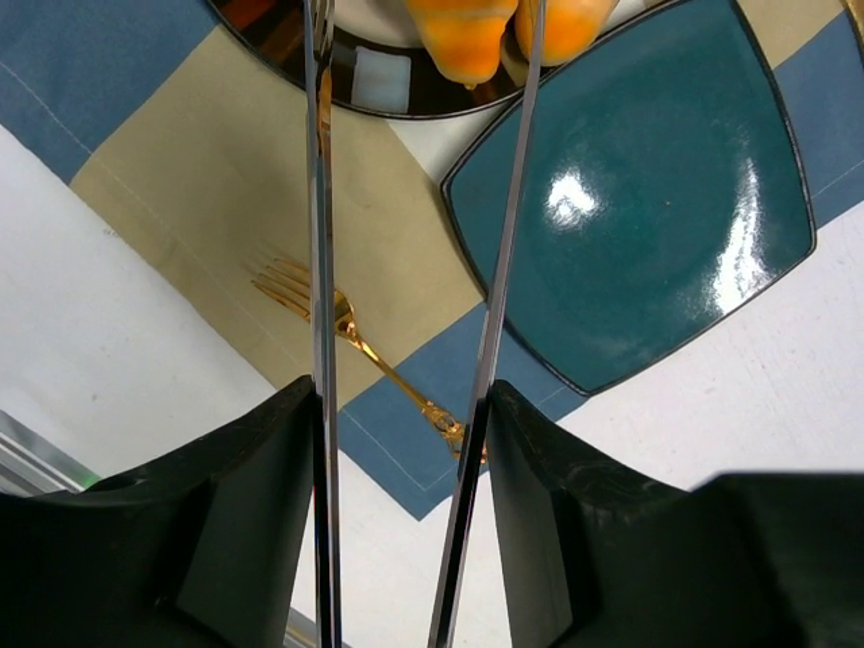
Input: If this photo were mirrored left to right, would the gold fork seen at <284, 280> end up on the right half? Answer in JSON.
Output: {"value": "yes"}
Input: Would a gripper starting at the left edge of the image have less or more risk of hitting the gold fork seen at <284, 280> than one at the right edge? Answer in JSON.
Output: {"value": "more"}
